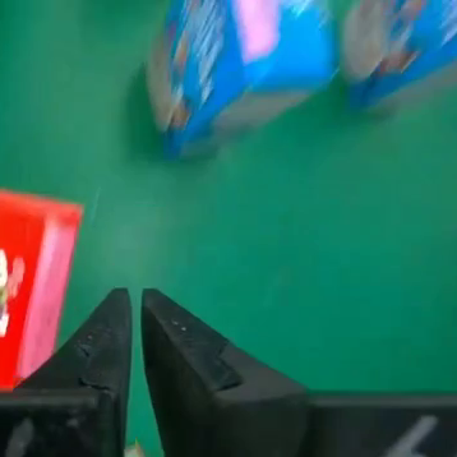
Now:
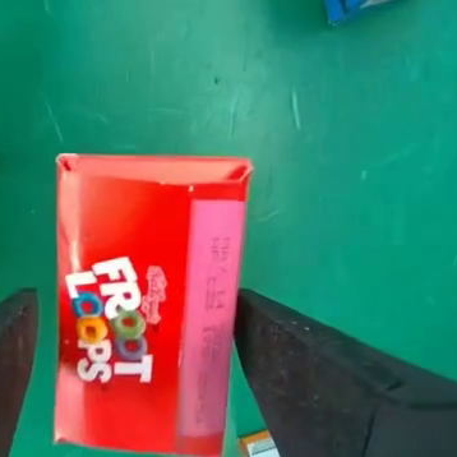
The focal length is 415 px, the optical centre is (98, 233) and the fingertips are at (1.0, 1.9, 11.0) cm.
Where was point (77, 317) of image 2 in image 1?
out of view
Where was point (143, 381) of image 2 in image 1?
[0, 336]
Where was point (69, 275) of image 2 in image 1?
out of view
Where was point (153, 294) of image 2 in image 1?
[15, 276]
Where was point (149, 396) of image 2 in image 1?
[2, 347]
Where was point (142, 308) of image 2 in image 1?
[7, 284]
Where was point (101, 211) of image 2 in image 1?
out of view
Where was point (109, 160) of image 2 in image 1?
[2, 194]
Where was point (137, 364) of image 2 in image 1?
out of view
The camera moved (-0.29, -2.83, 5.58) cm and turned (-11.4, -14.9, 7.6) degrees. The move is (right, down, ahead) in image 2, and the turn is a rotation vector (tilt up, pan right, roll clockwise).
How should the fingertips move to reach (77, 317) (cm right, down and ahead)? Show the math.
Match in image 1: out of view, so can't triangulate
Estimated depth ≈ 10.0 cm
Right of the camera = (x - centre x) · depth / focal length = (77 - 98) · 10.0 / 415 = -0.5 cm
Down from the camera = (y - centre y) · depth / focal length = (317 - 233) · 10.0 / 415 = 2.0 cm
Offset = (right, down, depth) - fingertips = (-0.5, 2.0, 10.0) - (1.0, 1.9, 11.0) = (-1.5, 0.1, -1.0) cm
Would closing now pinch that exact spot? yes
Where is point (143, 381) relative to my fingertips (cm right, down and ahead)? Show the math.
Match in image 1: (0, 336)
Lens distortion: small
Corrected for the turn = (0, 336) rotated by (11.4, 14.9, -7.6) degrees = (119, 254)
Shift in y = 254 - 381 = -127 px
Pixels from centre = 254 - 233 = 21 px
Depth = (focal length · move down - pixels from centre · move ahead) / shift = (415 · (-2.83) - 21 · 5.58) / (-127) = (-1174.45 - 117.18) / (-127) = -1291.63 / (-127) = 10.2 cm
Right of the camera = (x - centre x) · depth / focal length = (143 - 98) · 10.2 / 415 = 1.1 cm
Down from the camera = (y - centre y) · depth / focal length = (381 - 233) · 10.2 / 415 = 3.6 cm
Offset = (right, down, depth) - fingertips = (1.1, 3.6, 10.2) - (1.0, 1.9, 11.0) = (0.1, 1.7, -0.8) cm
Would closing now pinch that exact spot? maybe
